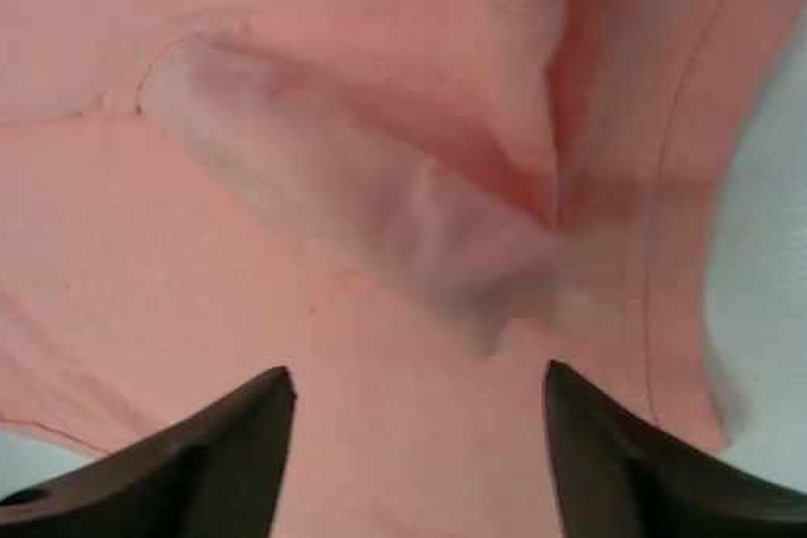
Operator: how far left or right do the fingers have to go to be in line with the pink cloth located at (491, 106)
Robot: 23 mm right
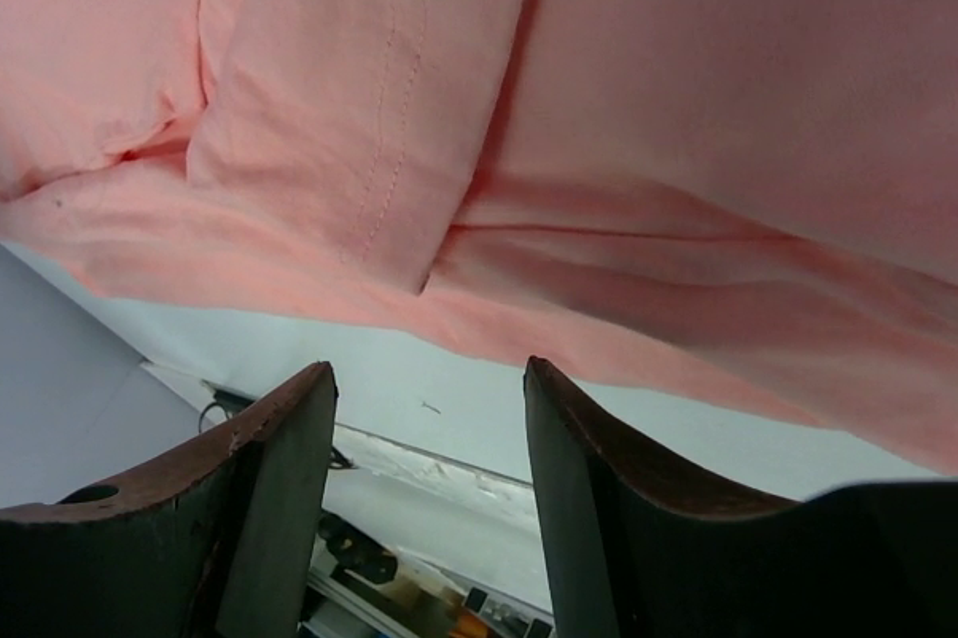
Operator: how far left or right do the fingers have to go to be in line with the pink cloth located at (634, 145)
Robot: 41 mm right
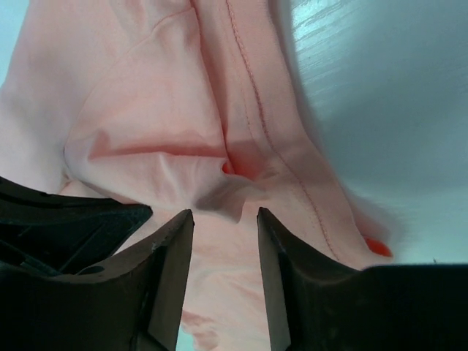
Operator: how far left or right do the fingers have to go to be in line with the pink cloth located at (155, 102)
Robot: 40 mm left
